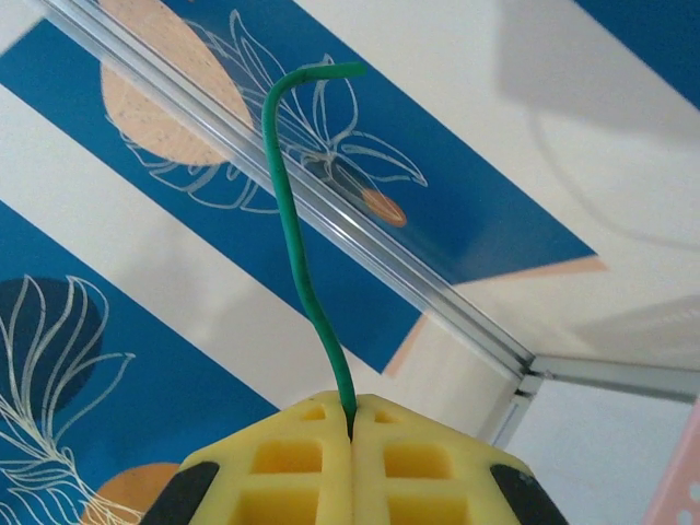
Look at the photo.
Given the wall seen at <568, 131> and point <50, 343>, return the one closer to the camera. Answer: wall seen at <568, 131>
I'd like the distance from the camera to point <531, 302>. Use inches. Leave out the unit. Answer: 17.3
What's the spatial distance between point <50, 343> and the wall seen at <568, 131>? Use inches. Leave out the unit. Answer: 21.6
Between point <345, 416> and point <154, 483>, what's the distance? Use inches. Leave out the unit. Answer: 20.0
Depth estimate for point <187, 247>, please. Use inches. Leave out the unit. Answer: 20.9
